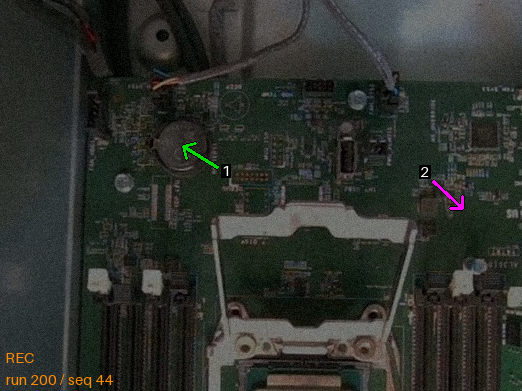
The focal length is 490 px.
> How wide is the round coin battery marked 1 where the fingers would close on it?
about 21 millimeters
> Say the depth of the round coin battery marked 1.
about 191 millimeters
